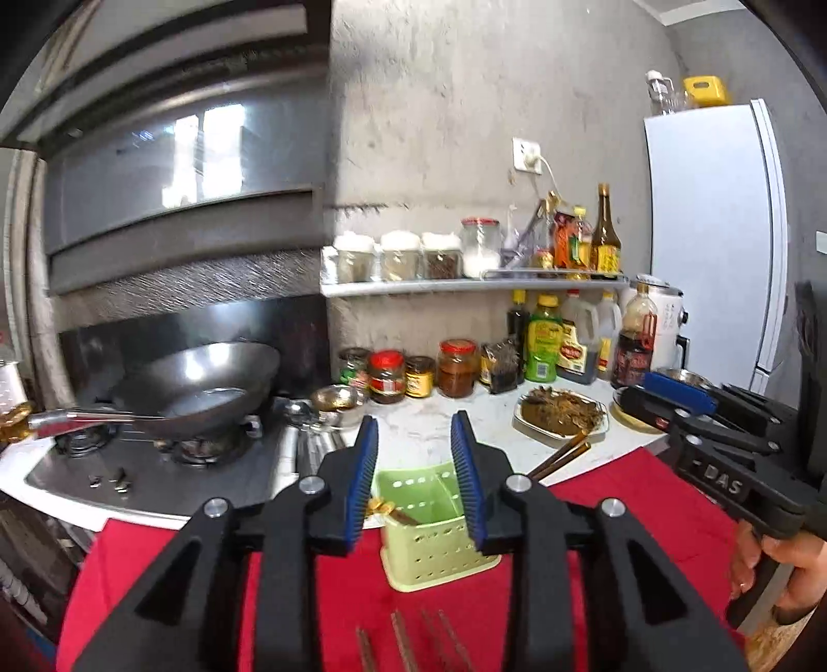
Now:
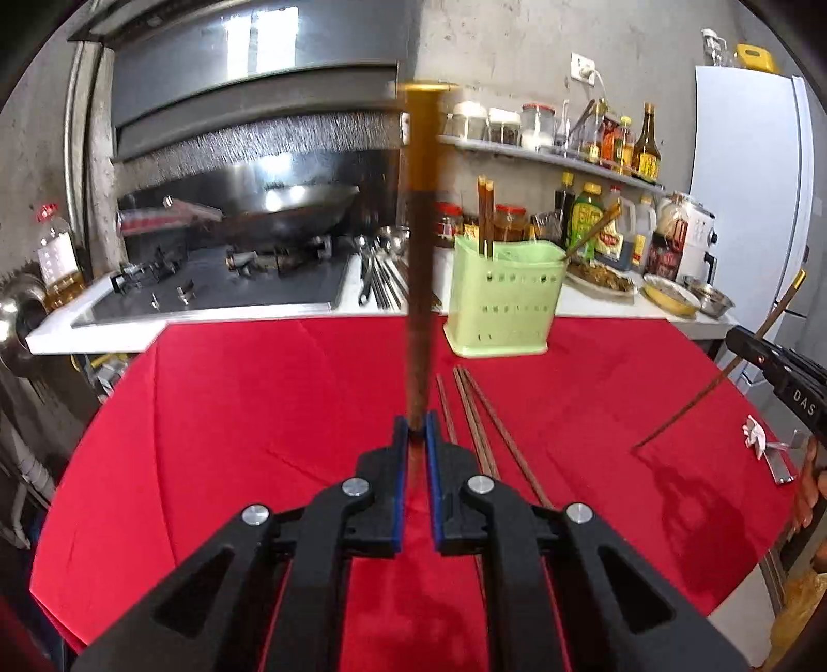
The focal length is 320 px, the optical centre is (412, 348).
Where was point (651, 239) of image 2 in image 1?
[617, 342]
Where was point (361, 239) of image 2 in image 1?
[293, 407]
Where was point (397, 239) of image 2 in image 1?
[330, 411]
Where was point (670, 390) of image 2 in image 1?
hidden
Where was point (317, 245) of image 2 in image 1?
[245, 425]
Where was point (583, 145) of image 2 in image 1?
[535, 253]
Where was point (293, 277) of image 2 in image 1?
[222, 468]
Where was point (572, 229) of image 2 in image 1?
[530, 351]
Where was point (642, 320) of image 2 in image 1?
[615, 465]
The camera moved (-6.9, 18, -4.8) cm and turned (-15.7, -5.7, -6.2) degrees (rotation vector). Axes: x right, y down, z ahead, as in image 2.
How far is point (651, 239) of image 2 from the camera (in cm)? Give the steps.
Same point in image 1: (617, 342)
Lens distortion: too large to triangulate
Depth by eye ~ 72.9 cm
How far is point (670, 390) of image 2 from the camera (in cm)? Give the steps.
Same point in image 1: hidden, so can't triangulate
Depth by eye ~ 35.1 cm
